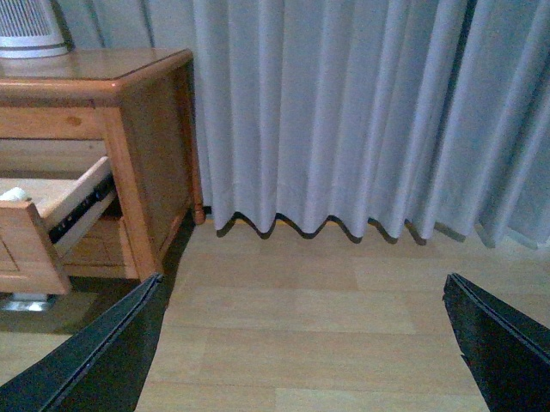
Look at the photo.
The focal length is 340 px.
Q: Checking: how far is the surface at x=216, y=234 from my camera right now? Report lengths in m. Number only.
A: 1.052
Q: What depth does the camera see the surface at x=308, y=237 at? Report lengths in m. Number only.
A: 1.041
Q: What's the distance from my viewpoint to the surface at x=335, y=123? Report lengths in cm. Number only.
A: 84.9
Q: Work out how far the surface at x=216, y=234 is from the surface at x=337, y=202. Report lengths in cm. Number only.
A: 37.9
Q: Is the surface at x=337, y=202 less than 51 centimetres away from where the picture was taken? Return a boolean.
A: False
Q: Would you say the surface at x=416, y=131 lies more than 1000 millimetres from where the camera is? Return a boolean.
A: False
